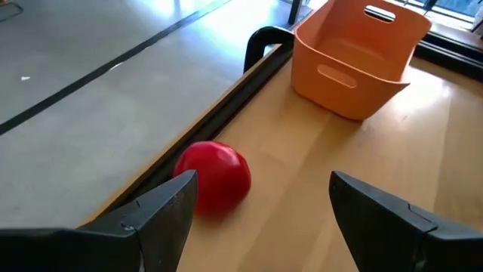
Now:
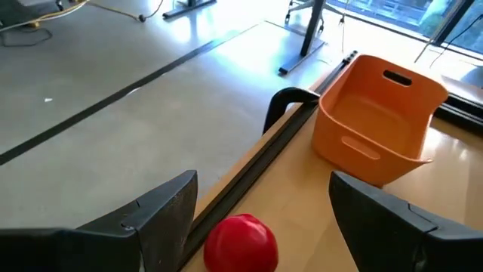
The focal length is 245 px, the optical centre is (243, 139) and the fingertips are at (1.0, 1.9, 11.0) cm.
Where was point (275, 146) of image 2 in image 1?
[253, 83]
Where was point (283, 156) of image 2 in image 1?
[261, 95]
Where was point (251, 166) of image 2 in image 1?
[227, 102]
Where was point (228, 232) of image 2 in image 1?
[196, 156]
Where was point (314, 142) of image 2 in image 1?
[292, 80]
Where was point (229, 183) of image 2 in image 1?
[203, 119]
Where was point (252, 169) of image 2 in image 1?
[228, 105]
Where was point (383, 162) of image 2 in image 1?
[361, 90]
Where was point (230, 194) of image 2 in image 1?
[205, 128]
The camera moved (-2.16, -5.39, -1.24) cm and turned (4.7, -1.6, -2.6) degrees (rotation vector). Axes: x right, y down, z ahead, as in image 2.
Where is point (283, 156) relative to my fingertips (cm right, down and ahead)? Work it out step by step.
Same point in image 1: (261, 95)
Lens distortion: small
Without the rotation = (261, 95) rotated by (-4.7, 1.6, 2.6) degrees = (269, 116)
Shift in y = 116 − 156 = -40 px
Pixels from centre = 116 − 139 = -23 px
Depth = (focal length × move down − pixels from centre × move ahead) ÷ shift = (245 × (-5.39) − (-23) × (-1.24)) ÷ (-40) = (-1320.55 − 28.52) ÷ (-40) = -1349.07 ÷ (-40) = 33.7 cm
Right of the camera = (x − centre x) × depth ÷ focal length = (283 − 243) × 33.7 ÷ 245 = 5.5 cm
Down from the camera = (y − centre y) × depth ÷ focal length = (156 − 139) × 33.7 ÷ 245 = 2.3 cm
From the fingertips = (right, down, depth) − fingertips = (5.5, 2.3, 33.7) − (1.0, 1.9, 11.0) = (4.5, 0.4, 22.7) cm
Between the fingers? no
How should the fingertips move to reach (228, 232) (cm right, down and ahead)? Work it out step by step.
Same point in image 1: (196, 156)
Lens distortion: small
Without the rotation = (196, 156) rotated by (-4.7, 1.6, 2.6) degrees = (201, 174)
Shift in y = 174 − 232 = -58 px
Pixels from centre = 174 − 139 = 35 px
Depth = (focal length × move down − pixels from centre × move ahead) ÷ shift = (245 × (-5.39) − 35 × (-1.24)) ÷ (-58) = (-1320.55 − (-43.4)) ÷ (-58) = -1277.15 ÷ (-58) = 22.0 cm
Right of the camera = (x − centre x) × depth ÷ focal length = (228 − 243) × 22.0 ÷ 245 = -1.3 cm
Down from the camera = (y − centre y) × depth ÷ focal length = (232 − 139) × 22.0 ÷ 245 = 8.4 cm
From the fingertips = (right, down, depth) − fingertips = (-1.3, 8.4, 22.0) − (1.0, 1.9, 11.0) = (-2.3, 6.5, 11.0) cm
Between the fingers? no
